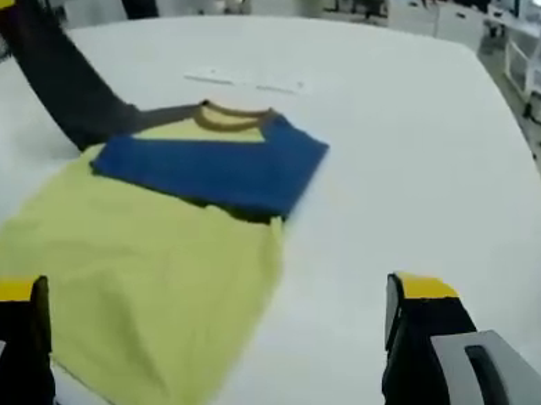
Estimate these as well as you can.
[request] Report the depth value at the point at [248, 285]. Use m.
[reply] About 0.264 metres
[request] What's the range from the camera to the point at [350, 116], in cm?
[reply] About 45.3 centimetres
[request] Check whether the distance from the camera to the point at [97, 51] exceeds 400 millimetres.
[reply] Yep
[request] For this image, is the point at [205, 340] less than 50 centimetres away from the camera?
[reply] Yep
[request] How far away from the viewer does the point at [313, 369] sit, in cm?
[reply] About 21.0 centimetres
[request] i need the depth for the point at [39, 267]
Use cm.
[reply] About 25.7 centimetres
